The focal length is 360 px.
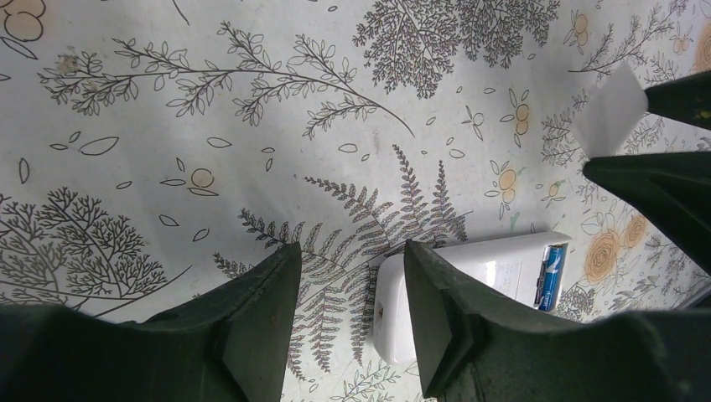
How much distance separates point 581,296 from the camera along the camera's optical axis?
264 mm

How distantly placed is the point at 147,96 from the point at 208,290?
7.3 cm

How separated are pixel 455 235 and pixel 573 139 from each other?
10.0 centimetres

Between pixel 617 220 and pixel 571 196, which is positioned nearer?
pixel 571 196

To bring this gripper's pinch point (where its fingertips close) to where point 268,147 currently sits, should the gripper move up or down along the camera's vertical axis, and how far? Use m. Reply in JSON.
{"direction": "up", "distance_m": 0.041}

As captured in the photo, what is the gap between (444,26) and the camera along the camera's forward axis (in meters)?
0.16

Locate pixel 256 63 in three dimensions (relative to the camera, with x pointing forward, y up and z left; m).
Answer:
(0.129, 0.051, 0.036)

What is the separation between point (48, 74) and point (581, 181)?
268mm

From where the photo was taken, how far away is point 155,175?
4.84 inches

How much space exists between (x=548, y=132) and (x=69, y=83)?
0.722 ft

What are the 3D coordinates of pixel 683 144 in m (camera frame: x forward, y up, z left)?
(0.279, 0.047, -0.255)

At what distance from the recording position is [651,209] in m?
0.17

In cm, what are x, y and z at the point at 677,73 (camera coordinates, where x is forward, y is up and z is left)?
(25.1, 9.3, -22.6)

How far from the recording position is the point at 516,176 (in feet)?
0.66

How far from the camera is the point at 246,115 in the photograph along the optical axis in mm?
131

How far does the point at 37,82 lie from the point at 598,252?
31.9 cm

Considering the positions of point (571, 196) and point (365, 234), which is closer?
point (365, 234)

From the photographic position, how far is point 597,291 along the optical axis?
27.3 centimetres

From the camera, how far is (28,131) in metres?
0.10

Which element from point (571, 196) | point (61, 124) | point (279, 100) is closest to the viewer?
point (61, 124)

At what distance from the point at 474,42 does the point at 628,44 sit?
0.12 metres

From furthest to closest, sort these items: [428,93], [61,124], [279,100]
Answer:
[428,93], [279,100], [61,124]

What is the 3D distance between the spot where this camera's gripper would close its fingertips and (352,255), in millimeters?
17

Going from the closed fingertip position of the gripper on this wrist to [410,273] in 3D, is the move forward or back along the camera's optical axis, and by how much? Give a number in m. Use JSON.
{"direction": "back", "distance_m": 0.020}

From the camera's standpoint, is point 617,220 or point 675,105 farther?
point 617,220

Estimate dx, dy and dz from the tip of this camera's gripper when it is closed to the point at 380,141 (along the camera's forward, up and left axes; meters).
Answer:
(0.009, 0.047, -0.012)

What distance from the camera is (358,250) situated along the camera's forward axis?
16.7cm
